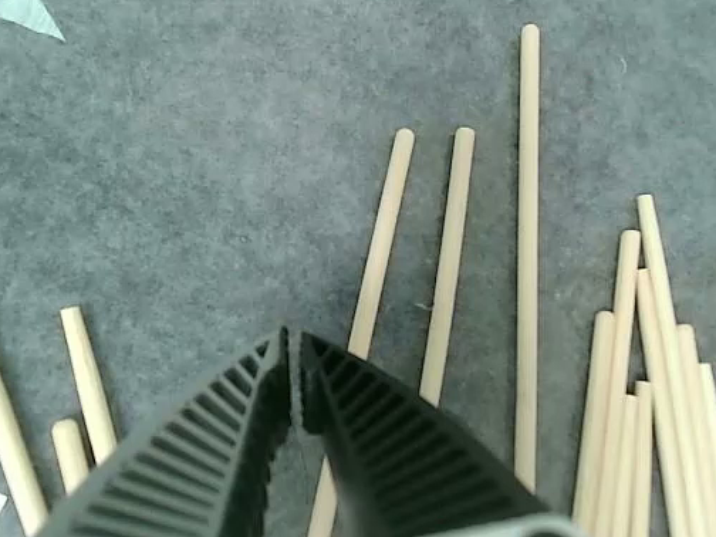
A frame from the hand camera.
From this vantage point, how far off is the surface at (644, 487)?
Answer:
Somewhere near 7.5 inches.
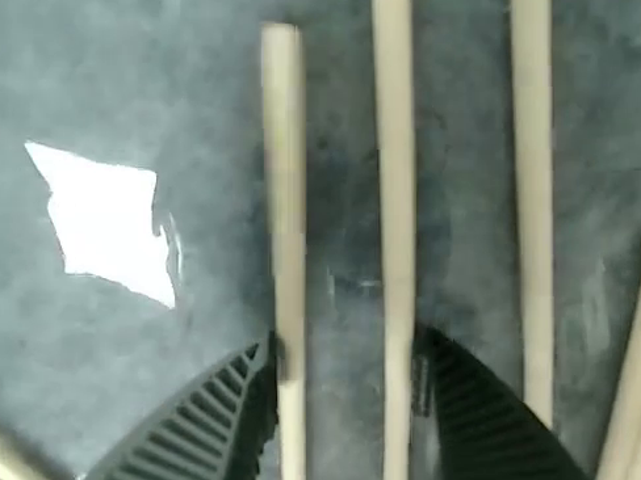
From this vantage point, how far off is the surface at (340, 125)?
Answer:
Somewhere near 4.0 inches.
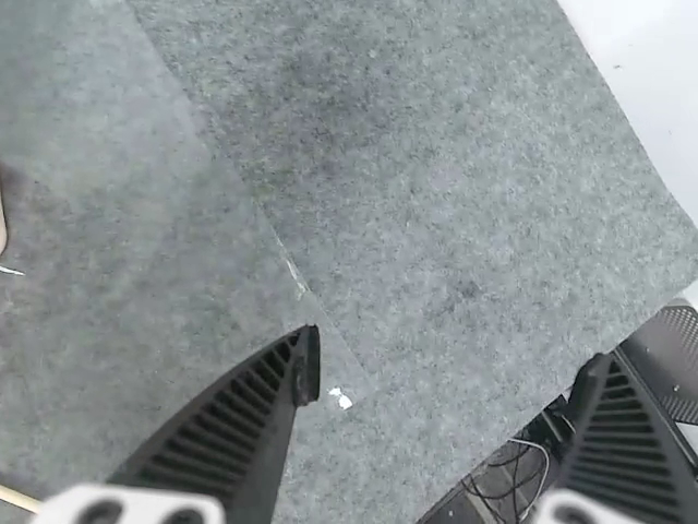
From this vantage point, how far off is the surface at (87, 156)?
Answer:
Somewhere near 11.5 inches.
